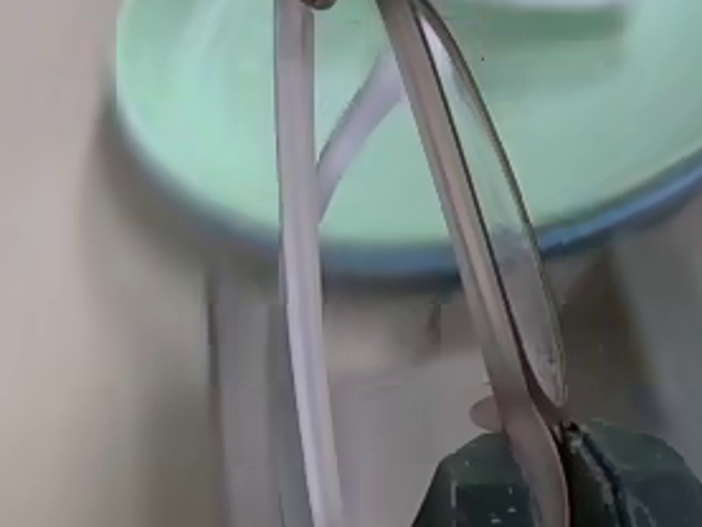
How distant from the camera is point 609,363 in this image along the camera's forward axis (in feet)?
0.615

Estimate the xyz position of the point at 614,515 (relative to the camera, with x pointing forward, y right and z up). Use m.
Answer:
(0.075, 0.020, -0.020)

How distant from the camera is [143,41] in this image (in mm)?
271

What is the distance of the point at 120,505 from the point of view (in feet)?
0.702

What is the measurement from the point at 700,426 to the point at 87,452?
0.131 meters

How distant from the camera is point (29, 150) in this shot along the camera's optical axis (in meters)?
0.285

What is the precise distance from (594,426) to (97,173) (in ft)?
0.687

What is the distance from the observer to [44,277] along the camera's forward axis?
25.6 centimetres

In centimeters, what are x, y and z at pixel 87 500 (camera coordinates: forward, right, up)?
(21.6, -5.6, -5.1)

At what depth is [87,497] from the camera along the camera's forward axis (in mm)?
217

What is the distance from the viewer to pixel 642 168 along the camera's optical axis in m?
0.201

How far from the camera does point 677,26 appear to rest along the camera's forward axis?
0.243 m

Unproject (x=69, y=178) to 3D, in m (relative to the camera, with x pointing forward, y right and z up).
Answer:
(0.275, -0.074, 0.022)

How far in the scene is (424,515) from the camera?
7.9 centimetres
